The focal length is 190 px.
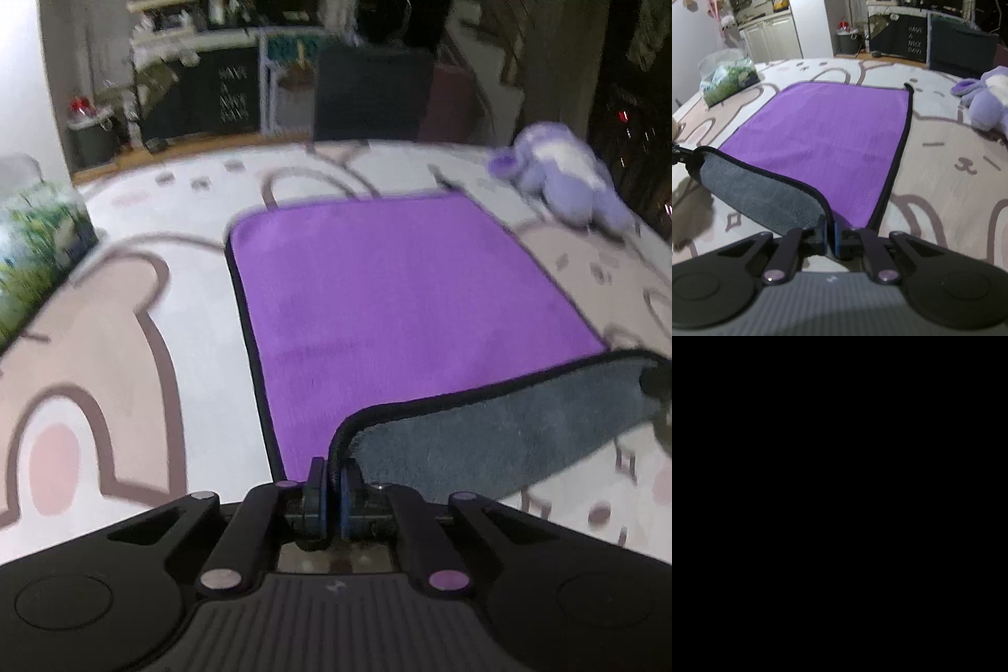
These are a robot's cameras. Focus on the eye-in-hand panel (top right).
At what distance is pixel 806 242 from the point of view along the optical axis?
0.088 m

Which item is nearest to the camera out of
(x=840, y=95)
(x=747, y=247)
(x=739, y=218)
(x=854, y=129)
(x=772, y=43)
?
(x=747, y=247)

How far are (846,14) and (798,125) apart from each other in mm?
2307

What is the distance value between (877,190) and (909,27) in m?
1.932

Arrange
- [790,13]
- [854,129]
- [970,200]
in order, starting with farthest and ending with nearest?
[790,13] → [854,129] → [970,200]

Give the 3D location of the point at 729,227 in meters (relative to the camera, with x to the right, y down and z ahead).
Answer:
(-0.138, 0.073, 0.205)

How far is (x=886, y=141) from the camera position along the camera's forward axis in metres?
0.263

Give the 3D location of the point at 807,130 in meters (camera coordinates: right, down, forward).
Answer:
(-0.051, -0.060, 0.297)

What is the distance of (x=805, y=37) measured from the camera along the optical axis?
1832 millimetres

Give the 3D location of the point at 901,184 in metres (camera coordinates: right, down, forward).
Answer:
(0.073, 0.019, 0.219)

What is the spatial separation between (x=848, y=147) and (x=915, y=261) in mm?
211

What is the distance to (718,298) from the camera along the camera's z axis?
1.45 inches

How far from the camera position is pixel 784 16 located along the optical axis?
1.679 metres

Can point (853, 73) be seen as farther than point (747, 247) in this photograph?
Yes

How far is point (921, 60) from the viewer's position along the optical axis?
160.9 centimetres

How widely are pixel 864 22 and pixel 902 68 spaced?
204.7cm

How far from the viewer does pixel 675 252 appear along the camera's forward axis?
0.590ft

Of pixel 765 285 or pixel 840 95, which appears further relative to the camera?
pixel 840 95

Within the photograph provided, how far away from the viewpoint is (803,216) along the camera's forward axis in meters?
0.160

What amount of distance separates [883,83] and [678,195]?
0.460 meters

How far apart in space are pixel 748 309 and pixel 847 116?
0.299 metres

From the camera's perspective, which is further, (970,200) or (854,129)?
(854,129)

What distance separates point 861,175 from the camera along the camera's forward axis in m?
0.231
